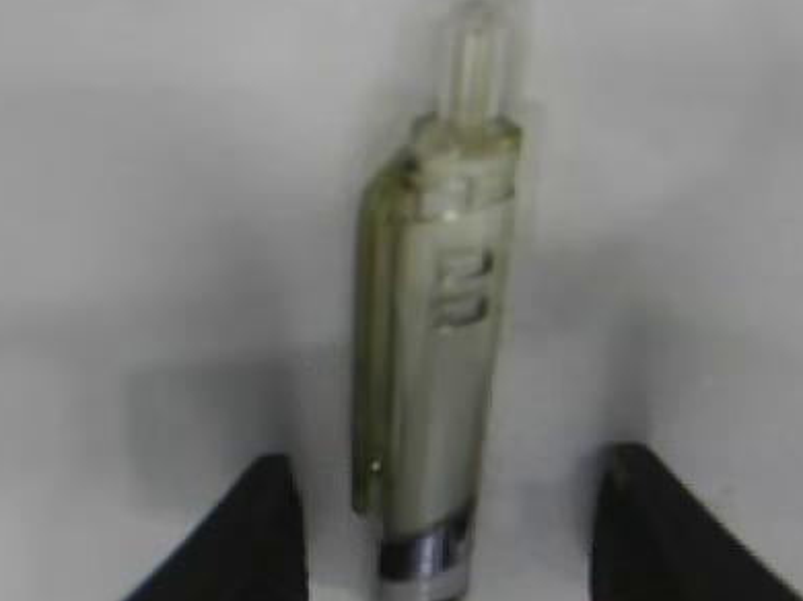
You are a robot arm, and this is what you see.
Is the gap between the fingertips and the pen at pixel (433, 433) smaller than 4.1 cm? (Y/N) Y
